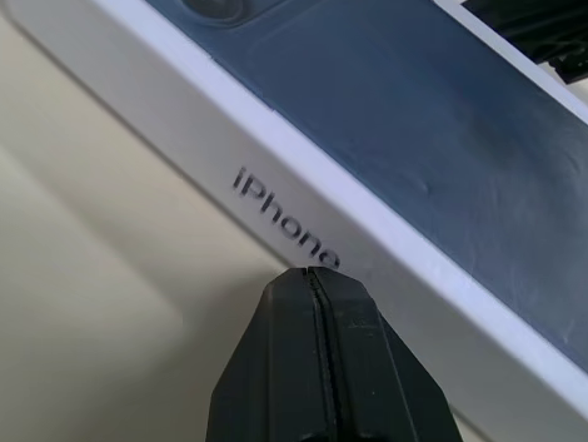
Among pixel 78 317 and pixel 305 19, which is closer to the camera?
pixel 78 317

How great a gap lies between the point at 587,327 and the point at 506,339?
0.064 feet

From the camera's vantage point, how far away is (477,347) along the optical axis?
86mm

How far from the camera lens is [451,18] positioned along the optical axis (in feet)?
0.441

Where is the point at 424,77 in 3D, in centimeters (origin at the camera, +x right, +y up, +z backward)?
(3.0, 3.3, -11.7)

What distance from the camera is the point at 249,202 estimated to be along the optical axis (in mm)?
103

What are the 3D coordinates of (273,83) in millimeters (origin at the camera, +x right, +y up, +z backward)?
(-4, 27, -97)

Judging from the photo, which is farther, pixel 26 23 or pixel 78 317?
pixel 26 23

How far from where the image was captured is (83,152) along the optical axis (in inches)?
4.17

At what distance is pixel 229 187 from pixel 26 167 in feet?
0.138

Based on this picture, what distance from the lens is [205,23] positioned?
0.335 ft

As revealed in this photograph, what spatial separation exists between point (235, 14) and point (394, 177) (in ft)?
0.159

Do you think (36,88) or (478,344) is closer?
(478,344)

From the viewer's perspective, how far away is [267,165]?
92mm

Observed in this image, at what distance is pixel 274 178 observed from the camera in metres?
0.093

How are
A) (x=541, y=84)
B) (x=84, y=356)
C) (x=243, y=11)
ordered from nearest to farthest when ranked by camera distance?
(x=84, y=356) < (x=243, y=11) < (x=541, y=84)

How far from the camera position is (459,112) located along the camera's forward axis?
0.115 meters

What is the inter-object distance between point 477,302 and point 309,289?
30 millimetres

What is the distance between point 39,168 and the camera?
0.100m

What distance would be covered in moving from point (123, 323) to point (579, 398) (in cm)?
8.0

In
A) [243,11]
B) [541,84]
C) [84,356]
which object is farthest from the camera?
[541,84]

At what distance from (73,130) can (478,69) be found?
9.9cm

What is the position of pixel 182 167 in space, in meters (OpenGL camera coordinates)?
(-0.025, 0.012, -0.109)
